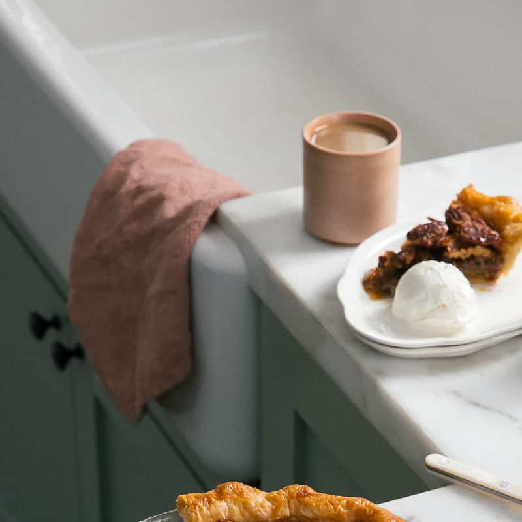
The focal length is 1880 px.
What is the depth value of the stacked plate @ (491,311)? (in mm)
From where the picture was taken, the stacked plate @ (491,311) is about 1297 mm away.

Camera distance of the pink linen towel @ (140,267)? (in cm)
The pink linen towel @ (140,267) lies at roughly 146.4 cm from the camera.

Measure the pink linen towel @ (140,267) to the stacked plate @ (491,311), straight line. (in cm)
The 3D distance between the pink linen towel @ (140,267) and the stacked plate @ (491,311) comes to 31.2 cm.

